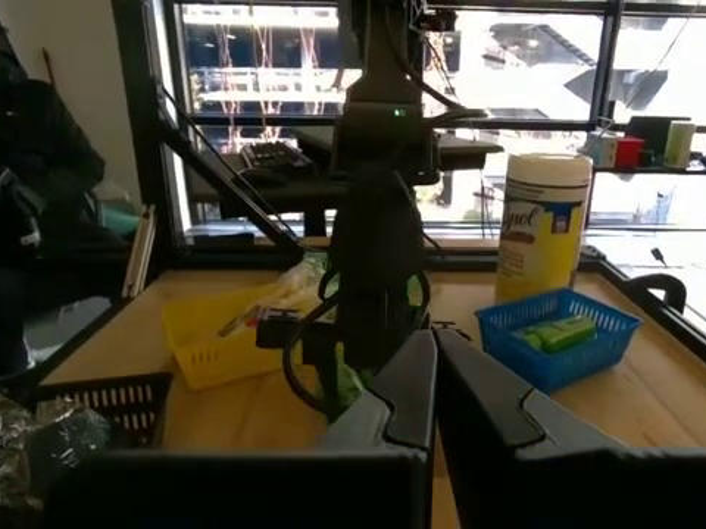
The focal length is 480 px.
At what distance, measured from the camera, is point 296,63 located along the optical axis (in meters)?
3.309

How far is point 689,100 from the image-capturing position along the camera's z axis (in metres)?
3.226

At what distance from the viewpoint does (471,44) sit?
10.716 feet

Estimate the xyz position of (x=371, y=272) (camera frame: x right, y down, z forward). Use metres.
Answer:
(0.013, 0.005, 0.307)

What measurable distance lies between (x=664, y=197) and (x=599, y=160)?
1593 mm

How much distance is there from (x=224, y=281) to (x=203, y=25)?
310.7 centimetres

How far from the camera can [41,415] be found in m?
0.350

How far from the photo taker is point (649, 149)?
2.232m

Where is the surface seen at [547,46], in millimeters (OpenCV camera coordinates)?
(1371, -1536, 3217)

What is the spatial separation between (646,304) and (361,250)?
1.718 ft

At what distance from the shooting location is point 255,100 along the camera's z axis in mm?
3417

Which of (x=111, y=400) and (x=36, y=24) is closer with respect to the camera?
(x=111, y=400)

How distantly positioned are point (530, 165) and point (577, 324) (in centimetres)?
19.8

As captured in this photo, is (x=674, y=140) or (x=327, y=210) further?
(x=674, y=140)

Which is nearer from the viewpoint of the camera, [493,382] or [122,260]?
[493,382]

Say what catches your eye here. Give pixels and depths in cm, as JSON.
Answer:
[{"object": "table", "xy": [341, 482], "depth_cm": 3.4}]

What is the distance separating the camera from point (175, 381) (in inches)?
19.67

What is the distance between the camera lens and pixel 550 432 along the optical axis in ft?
0.193
